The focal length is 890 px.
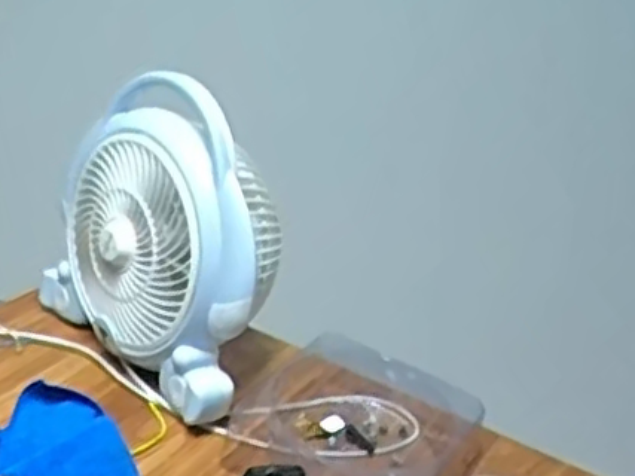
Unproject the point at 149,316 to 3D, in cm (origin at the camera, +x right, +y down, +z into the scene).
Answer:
(-14.6, 6.8, 76.1)

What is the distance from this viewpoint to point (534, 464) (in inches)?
31.15

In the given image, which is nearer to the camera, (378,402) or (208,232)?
(208,232)

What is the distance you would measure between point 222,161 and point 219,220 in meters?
0.050

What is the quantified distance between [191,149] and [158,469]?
0.264m

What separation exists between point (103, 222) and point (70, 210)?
80 mm

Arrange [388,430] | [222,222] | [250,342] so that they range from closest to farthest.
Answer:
1. [222,222]
2. [388,430]
3. [250,342]

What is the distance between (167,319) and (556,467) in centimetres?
35.9

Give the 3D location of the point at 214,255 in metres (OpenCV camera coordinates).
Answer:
(-0.084, 0.014, 0.722)

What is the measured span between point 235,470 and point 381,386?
7.73 inches

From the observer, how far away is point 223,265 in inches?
28.34

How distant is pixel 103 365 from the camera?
814 mm

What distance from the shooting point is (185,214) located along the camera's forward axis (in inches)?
28.86

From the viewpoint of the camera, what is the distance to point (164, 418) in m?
0.755

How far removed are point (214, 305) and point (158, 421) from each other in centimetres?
11.7

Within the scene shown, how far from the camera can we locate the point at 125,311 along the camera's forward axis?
30.63 inches

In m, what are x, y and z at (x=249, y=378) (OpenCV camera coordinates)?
(-0.067, 0.138, 0.870)

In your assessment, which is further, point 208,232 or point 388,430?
point 388,430

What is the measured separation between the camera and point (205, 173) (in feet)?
2.399

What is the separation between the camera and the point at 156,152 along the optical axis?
2.468 feet

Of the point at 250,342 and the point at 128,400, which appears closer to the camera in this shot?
the point at 128,400

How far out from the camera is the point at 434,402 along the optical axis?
32.00 inches

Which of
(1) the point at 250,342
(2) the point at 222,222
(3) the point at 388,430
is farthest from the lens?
(1) the point at 250,342
